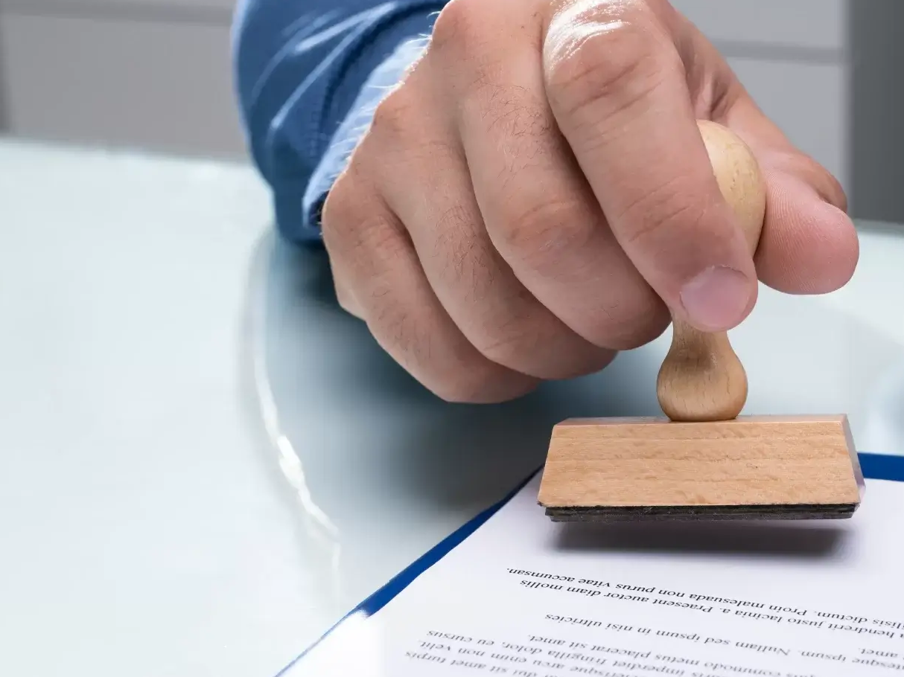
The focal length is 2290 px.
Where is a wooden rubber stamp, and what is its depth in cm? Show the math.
Pixel: (705, 424)
Edges: (678, 515), (750, 149)
Apparent size = √((750 − 678)² + (515 − 149)²) = 373 px
True size ≈ 7.8 cm
Depth = focal length × true size ÷ apparent size = 2290 × 7.8 ÷ 373 = 47.9 cm
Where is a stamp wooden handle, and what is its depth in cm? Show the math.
Pixel: (697, 351)
Edges: (693, 419), (739, 138)
Apparent size = √((739 − 693)² + (419 − 138)²) = 285 px
True size ≈ 6.2 cm
Depth = focal length × true size ÷ apparent size = 2290 × 6.2 ÷ 285 = 49.8 cm
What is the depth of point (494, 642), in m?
0.443
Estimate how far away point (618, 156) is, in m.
0.471
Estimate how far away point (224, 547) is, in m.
0.503
